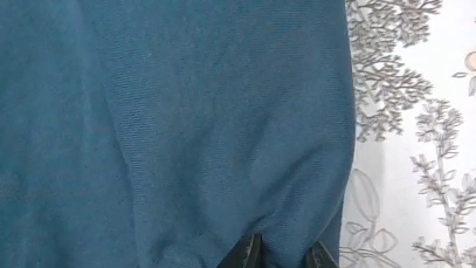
How deep is the cloth at 138,93 relative to the fingertips, in the gripper's pointing direction, in m? Answer in a sentence.
It's 0.042 meters.

which way to nudge the arm for the cloth at 138,93, left or right
Tell me briefly.
Left, I think.

